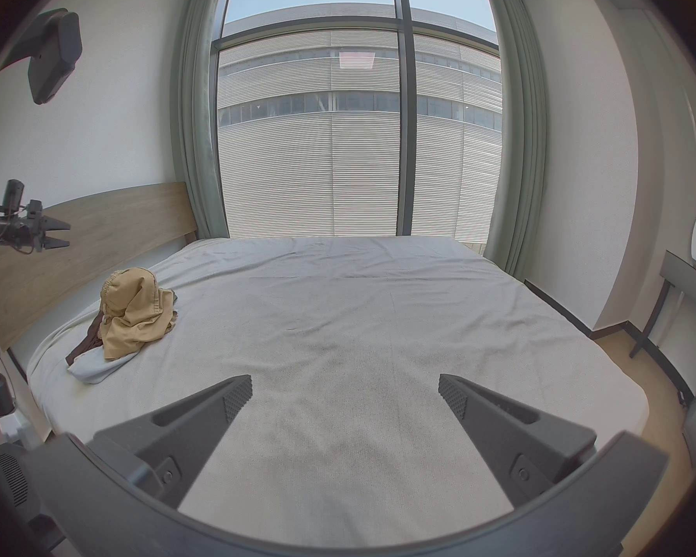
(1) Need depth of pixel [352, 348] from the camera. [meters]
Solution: 0.438
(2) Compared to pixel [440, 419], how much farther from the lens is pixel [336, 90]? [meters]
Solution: 0.836
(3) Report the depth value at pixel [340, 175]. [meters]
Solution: 1.372
